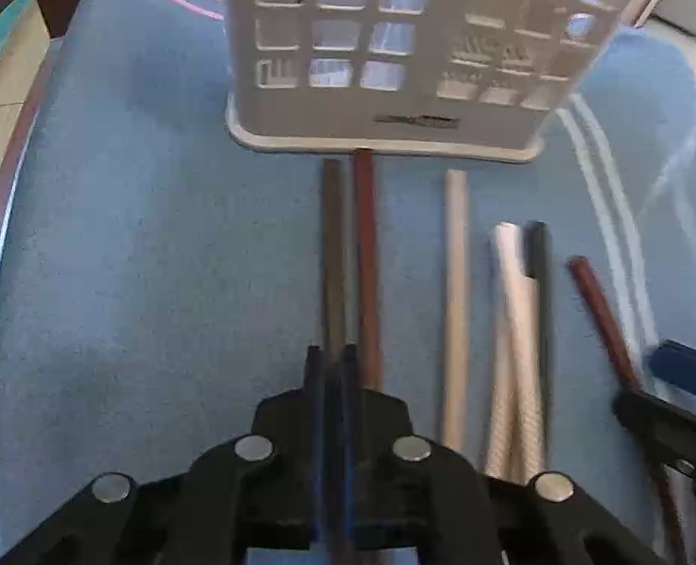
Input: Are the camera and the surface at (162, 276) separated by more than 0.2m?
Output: No.
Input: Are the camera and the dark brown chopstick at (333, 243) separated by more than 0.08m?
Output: Yes.
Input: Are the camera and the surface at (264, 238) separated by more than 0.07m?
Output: Yes.
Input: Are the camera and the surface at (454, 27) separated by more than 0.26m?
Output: No.
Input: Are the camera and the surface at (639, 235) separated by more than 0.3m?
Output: No.
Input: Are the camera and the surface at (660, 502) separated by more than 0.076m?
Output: Yes.
